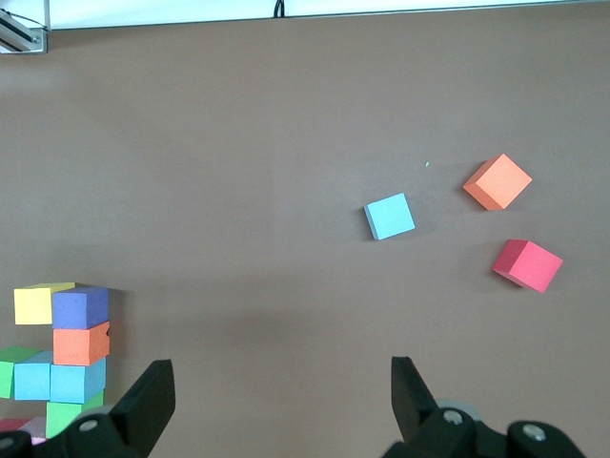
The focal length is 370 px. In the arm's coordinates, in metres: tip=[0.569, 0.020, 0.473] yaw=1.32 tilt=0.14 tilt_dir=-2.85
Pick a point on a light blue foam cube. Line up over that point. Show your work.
Light blue foam cube: at (388, 215)
Spot straight below the gripper: (318, 266)
Offset right in the image ≈ 0.111 m
Offset up in the image ≈ 0.083 m
Image right, in the arm's axes = (cos(yaw), sin(yaw)) = (cos(1.32), sin(1.32)) = (0.248, 0.969)
Image up, in the arm's axes = (-sin(yaw), cos(yaw)) = (-0.969, 0.248)
Move = offset right × image right + offset up × image up = 0.111 × (0.248, 0.969) + 0.083 × (-0.969, 0.248) = (-0.053, 0.128) m
Goal = tip + move = (0.569, 0.020) + (-0.053, 0.128) = (0.516, 0.148) m
Distance to move = √((-0.053)² + 0.128²) = 0.139 m
Lined up already (within 0.02 m)? 0.139 ≥ 0.02, so no
